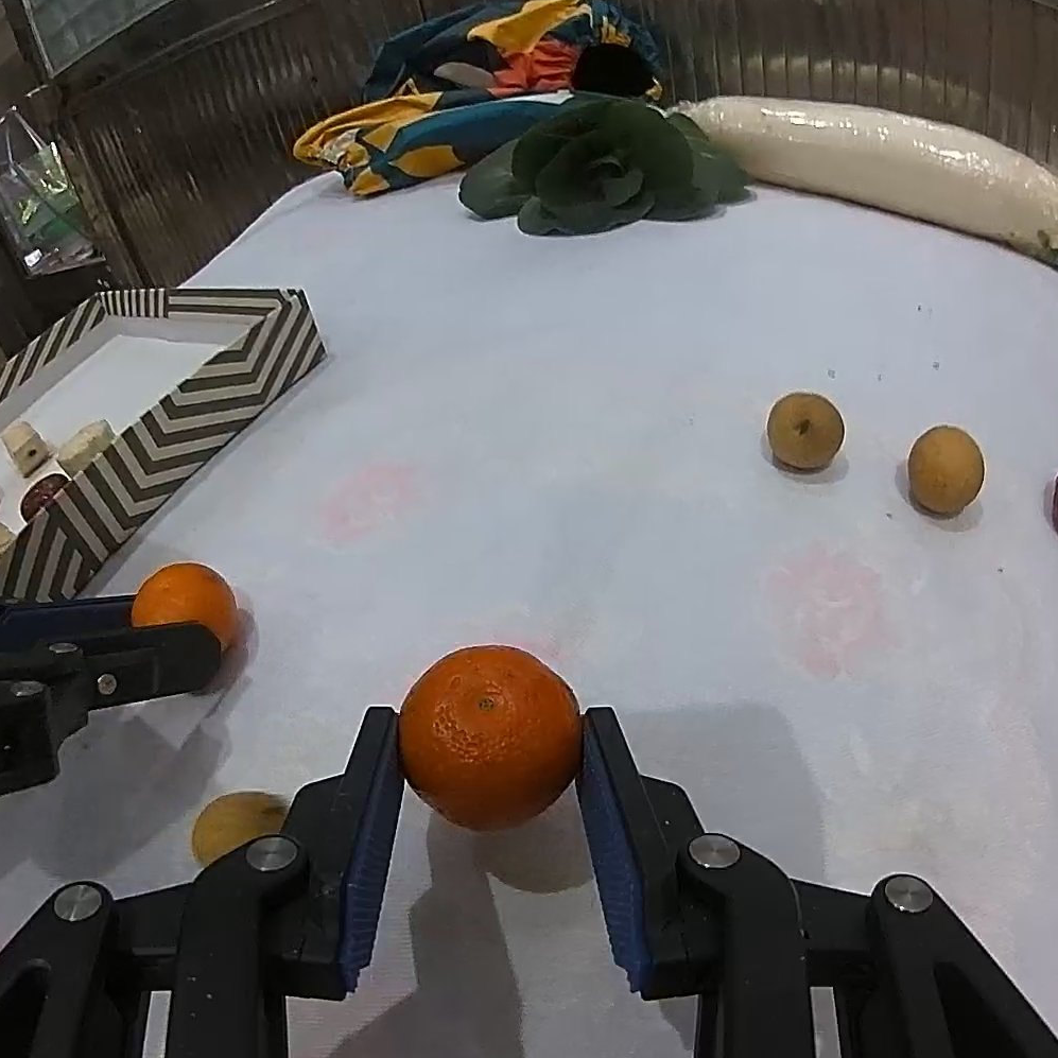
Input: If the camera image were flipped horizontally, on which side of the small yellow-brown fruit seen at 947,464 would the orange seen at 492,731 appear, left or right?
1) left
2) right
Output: 2
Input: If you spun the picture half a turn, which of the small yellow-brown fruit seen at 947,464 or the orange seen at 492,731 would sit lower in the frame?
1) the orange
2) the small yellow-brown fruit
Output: 2
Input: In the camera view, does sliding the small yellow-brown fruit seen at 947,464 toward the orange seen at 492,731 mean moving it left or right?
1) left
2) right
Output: 1
